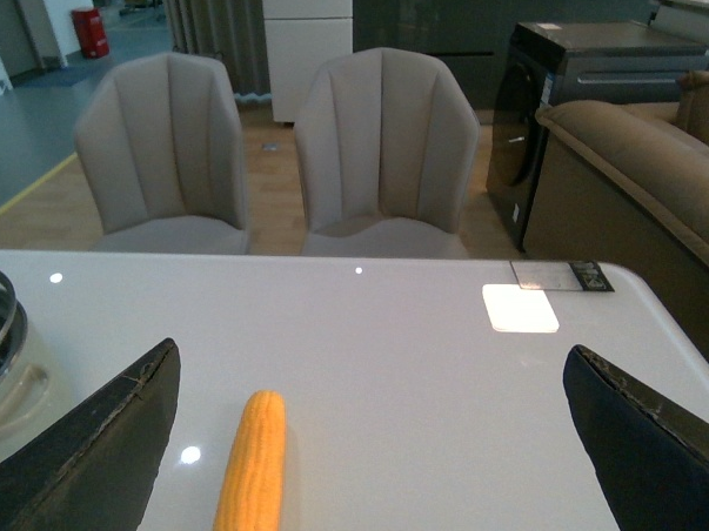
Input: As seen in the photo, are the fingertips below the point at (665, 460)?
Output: No.
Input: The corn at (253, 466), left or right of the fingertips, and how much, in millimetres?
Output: Approximately 74 mm to the left.
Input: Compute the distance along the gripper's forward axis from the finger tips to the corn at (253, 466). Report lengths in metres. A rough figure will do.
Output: Approx. 0.17 m.
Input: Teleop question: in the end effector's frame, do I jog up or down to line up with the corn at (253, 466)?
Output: Go down.
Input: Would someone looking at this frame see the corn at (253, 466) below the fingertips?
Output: Yes.
